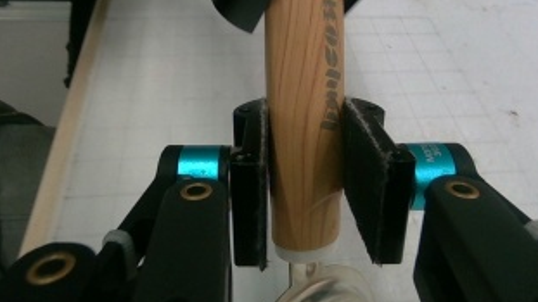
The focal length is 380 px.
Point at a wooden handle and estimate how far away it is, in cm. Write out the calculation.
Position in the image: (315, 192)
Edges: (267, 86), (343, 86)
Size in the image = 343 − 267 = 76 px
True size ≈ 1.8 cm
Distance = focal length × true size ÷ size in the image = 380 × 1.8 ÷ 76 = 9.0 cm
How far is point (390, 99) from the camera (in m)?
0.234
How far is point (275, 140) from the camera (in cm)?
8.7
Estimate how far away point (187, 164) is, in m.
0.072
